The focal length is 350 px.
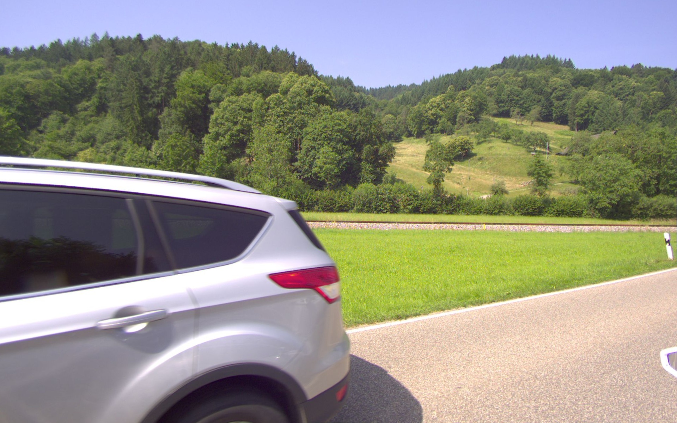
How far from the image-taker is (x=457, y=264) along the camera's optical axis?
13.2m

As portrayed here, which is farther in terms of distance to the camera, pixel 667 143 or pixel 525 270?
pixel 667 143

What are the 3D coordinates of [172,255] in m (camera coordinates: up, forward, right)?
(-0.26, 2.29, -1.11)

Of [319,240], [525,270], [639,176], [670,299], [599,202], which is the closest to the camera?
[319,240]

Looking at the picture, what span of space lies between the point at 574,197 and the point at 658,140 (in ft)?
79.7

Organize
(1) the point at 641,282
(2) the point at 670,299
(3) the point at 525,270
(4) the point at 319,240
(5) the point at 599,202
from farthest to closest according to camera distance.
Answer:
1. (5) the point at 599,202
2. (3) the point at 525,270
3. (1) the point at 641,282
4. (2) the point at 670,299
5. (4) the point at 319,240

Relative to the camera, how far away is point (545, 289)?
7237 mm

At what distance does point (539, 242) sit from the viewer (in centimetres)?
2068

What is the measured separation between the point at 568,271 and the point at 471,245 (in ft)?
26.4

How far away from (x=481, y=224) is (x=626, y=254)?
778 inches

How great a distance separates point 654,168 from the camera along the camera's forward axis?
2701 inches

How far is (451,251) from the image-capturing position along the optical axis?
54.2 ft

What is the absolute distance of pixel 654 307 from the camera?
5.89 m

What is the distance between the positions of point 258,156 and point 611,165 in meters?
65.1

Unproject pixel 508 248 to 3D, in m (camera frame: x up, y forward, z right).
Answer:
(-1.69, 17.72, 8.53)

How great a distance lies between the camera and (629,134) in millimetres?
69106

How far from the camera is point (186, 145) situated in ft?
214

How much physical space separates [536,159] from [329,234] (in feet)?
260

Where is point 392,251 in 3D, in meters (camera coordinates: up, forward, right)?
(-0.23, 2.23, 0.33)

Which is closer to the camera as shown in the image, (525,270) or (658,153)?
(525,270)

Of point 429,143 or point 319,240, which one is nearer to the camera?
point 319,240

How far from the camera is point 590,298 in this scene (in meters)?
6.59

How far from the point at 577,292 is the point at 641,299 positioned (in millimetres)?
993
